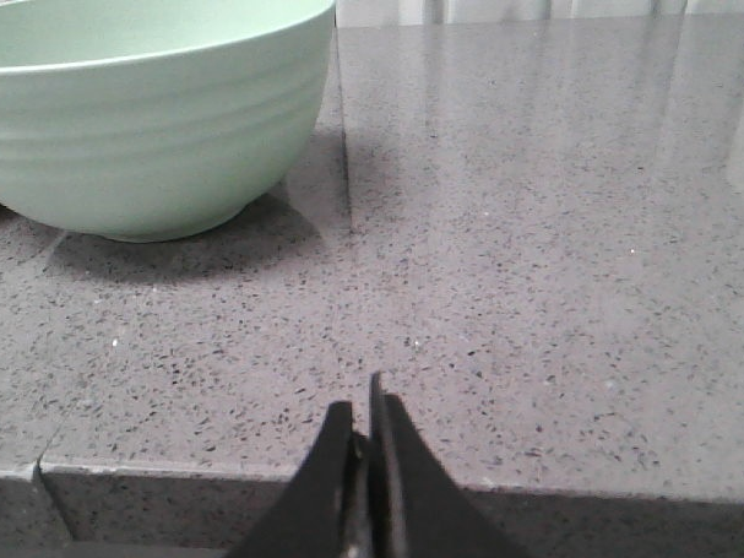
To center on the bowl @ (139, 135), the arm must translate left.
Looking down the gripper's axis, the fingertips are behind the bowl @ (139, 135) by 124 millimeters.
